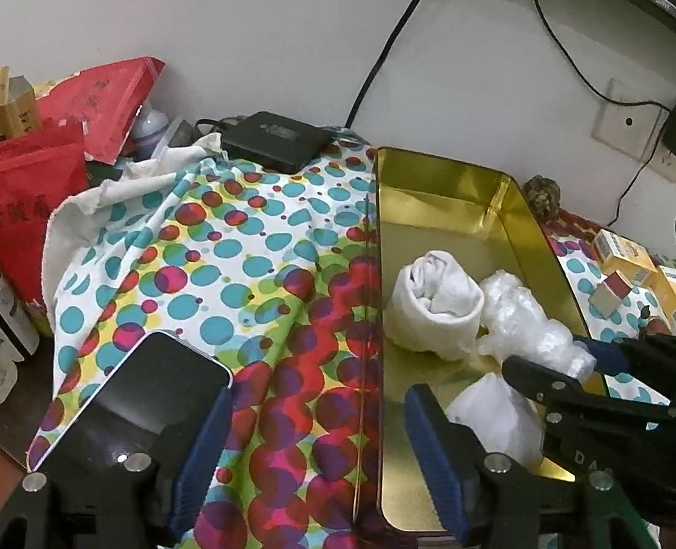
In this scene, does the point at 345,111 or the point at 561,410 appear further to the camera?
the point at 345,111

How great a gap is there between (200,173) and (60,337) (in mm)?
221

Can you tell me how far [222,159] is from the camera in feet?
1.29

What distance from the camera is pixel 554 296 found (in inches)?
10.39

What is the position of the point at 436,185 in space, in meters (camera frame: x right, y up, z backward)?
(0.105, 0.095, -0.380)

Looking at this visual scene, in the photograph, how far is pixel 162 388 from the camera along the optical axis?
197 millimetres

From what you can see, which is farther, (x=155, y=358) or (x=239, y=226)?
(x=239, y=226)

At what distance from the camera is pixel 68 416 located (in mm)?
176

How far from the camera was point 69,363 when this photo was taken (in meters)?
0.23

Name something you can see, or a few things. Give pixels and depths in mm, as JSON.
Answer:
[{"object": "polka-dot cloth", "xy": [263, 246], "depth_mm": 310}, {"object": "phone", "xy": [142, 399], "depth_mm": 190}]

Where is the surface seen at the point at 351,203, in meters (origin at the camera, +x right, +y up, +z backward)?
(0.014, 0.071, -0.370)

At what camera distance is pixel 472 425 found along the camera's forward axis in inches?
6.95

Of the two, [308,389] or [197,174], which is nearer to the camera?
[308,389]

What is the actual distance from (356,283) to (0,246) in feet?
1.20

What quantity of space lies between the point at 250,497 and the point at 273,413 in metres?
0.05

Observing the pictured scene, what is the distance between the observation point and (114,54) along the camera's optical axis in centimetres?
42.7

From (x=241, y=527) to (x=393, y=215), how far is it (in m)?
0.30

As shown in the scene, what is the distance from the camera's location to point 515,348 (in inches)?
8.04
